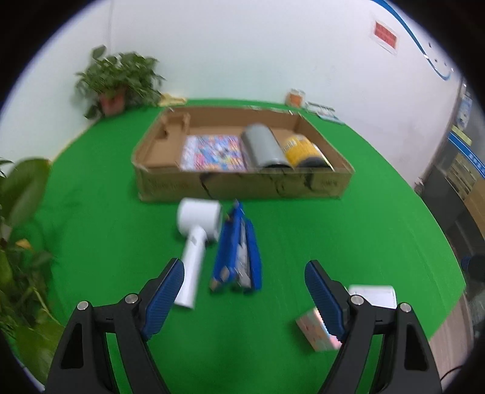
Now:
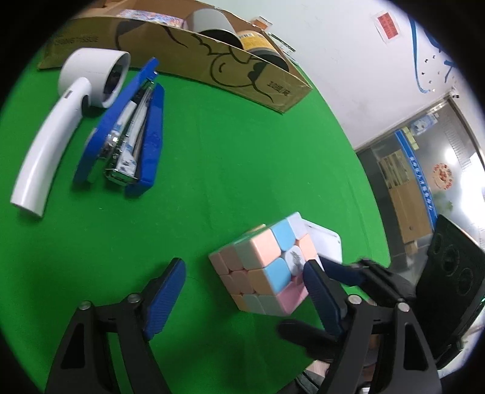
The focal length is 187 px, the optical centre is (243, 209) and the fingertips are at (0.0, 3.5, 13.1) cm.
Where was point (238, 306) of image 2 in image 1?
[314, 348]
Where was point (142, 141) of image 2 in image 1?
[249, 266]
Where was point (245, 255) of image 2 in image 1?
[312, 318]
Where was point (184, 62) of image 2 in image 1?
[255, 190]
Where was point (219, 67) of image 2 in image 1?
[281, 185]
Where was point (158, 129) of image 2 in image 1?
[257, 256]
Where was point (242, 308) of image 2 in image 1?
[316, 349]
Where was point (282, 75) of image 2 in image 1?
[328, 174]
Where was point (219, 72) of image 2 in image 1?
[282, 188]
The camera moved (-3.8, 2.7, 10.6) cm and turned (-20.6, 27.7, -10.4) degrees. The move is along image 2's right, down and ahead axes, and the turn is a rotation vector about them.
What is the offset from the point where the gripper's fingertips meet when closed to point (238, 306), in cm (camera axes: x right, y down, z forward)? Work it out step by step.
Match in image 1: (314, 348)
Lens distortion: too large to triangulate
Estimated depth ≈ 13.7 cm
Right of the camera ≈ -0.4 cm
Down from the camera ≈ 7.8 cm
Offset = (right, down, depth) - fingertips = (-0.4, 7.8, 13.7) - (0.0, 3.5, 13.1) = (-0.4, 4.3, 0.6) cm
If I closed now, would that point be between the fingertips? no
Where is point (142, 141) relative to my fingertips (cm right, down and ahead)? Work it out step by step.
Match in image 1: (249, 266)
Lens distortion: too large to triangulate
Estimated depth ≈ 11.5 cm
Right of the camera ≈ -7.4 cm
Down from the camera ≈ -4.9 cm
Offset = (right, down, depth) - fingertips = (-7.4, -4.9, 11.5) - (0.0, 3.5, 13.1) = (-7.4, -8.4, -1.6) cm
If I closed now, would that point be between the fingertips? no
